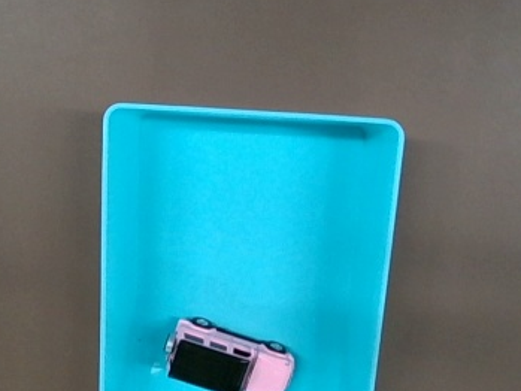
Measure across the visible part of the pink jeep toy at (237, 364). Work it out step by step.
True size: about 12.8 cm
Opposite edges: (167, 341), (289, 381)
Size in the image = sqrt((289 - 167)^2 + (381 - 341)^2) = 128 px
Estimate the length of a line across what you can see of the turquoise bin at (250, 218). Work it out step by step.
True size: about 24.0 cm
Opposite edges: (102, 282), (384, 298)
Size in the image = sqrt((384 - 102)^2 + (298 - 282)^2) = 282 px
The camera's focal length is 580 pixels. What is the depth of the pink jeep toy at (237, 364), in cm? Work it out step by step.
Distance from the camera = focal length * true size / size in the image = 580 * 12.8 / 128 = 58.0 cm
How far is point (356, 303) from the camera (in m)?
0.54
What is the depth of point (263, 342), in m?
0.59
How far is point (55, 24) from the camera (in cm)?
54.5
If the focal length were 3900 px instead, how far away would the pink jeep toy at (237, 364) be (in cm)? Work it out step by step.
Distance from the camera = focal length * true size / size in the image = 3900 * 12.8 / 128 = 390.0 cm
